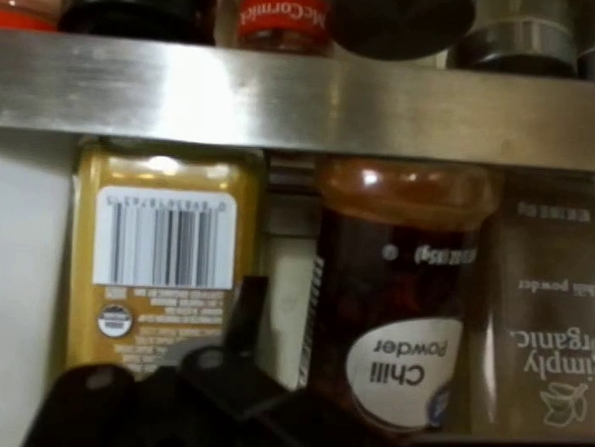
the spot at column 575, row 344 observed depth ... 17.5 cm
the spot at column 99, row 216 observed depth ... 15.4 cm
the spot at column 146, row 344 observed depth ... 15.6 cm
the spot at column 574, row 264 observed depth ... 18.1 cm
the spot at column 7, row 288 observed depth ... 15.4 cm
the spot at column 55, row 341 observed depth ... 16.3 cm
